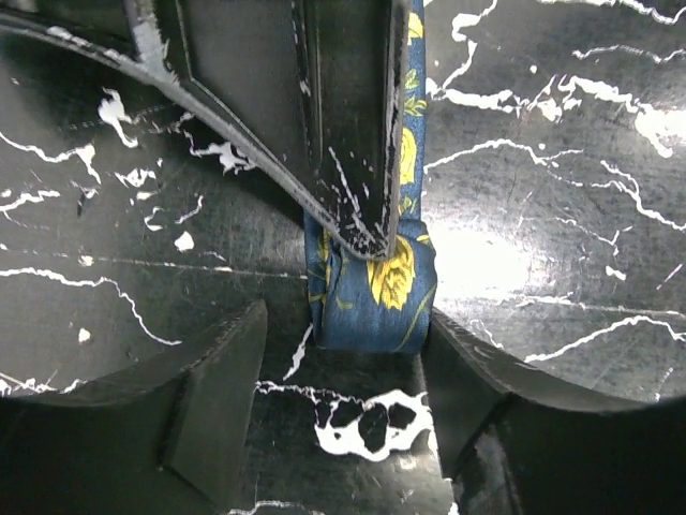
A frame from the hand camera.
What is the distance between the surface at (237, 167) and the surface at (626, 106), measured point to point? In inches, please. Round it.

Best guess: 6 in.

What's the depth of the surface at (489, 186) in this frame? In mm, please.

Roughly 162 mm.

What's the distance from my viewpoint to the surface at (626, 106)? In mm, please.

Its depth is about 168 mm.

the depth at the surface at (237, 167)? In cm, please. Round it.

About 16 cm.

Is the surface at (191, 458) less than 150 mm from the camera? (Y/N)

Y

